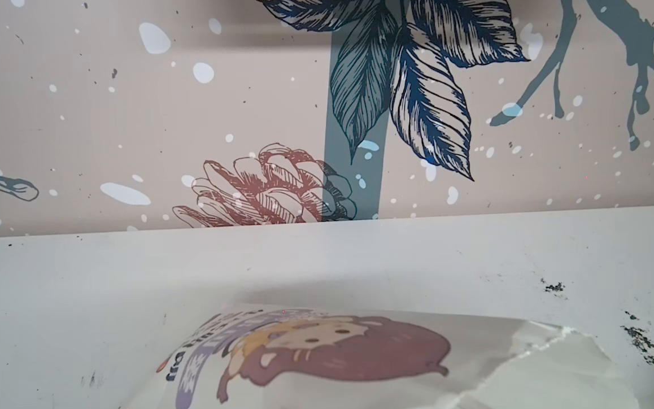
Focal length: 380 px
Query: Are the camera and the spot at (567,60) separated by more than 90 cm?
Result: nope
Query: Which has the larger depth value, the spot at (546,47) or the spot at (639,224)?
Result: the spot at (639,224)
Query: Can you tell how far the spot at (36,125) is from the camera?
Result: 43.6 cm
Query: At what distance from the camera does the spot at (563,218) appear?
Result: 61.8 cm
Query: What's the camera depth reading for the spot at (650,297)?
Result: 50.7 cm
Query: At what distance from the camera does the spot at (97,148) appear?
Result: 46.6 cm
